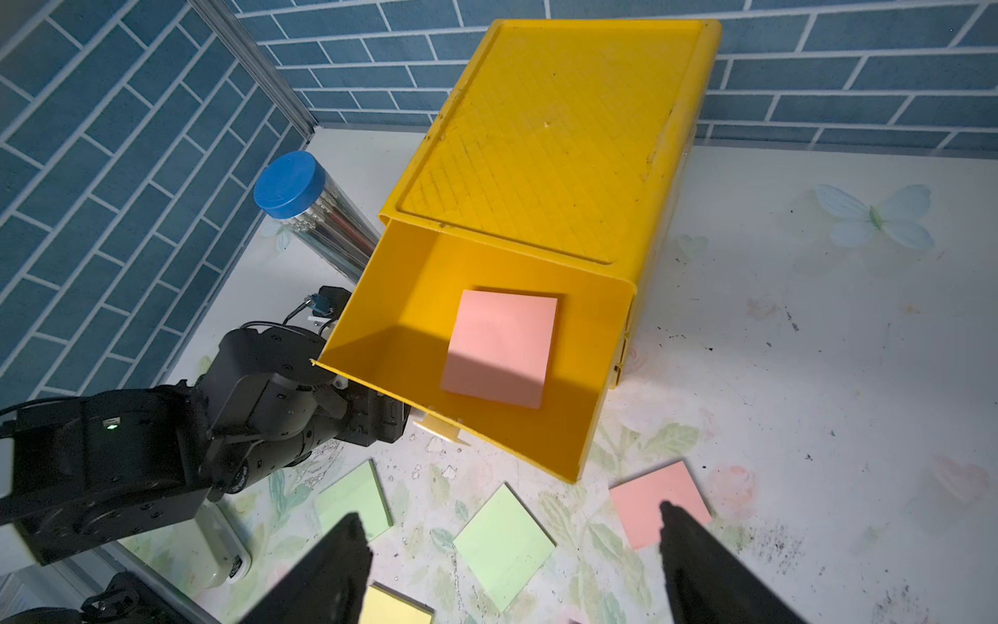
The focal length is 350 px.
### Left or right of the gripper: the blue lid?
A: left B: right
A

### How far ahead, along the approach direction, is the blue lid from the gripper fingers?
A: 85.1 centimeters B: 49.5 centimeters C: 16.7 centimeters D: 28.7 centimeters
D

### How far off are the gripper fingertips from the light green sticky note at pixel column 504, row 547?
A: 30.8 centimeters B: 65.3 centimeters C: 44.8 centimeters
A

